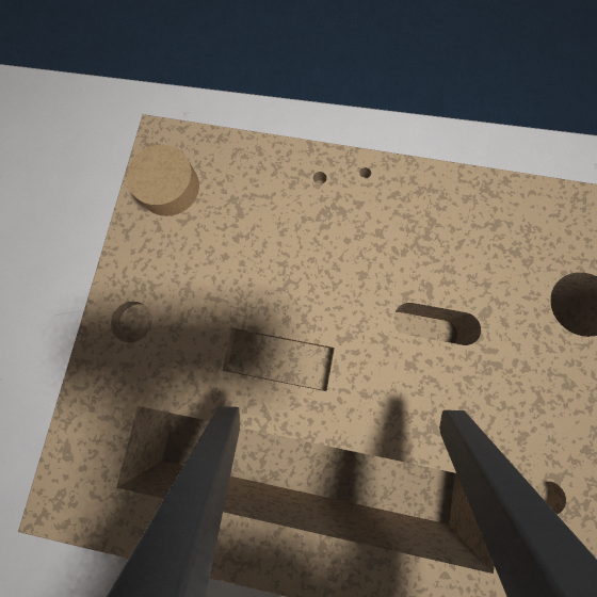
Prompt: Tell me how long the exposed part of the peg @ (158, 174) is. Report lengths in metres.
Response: 0.01

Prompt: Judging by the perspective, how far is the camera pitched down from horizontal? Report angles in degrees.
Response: 79

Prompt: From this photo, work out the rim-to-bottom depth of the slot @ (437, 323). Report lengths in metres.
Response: 0.02

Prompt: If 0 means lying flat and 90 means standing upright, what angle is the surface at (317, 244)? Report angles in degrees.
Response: 0

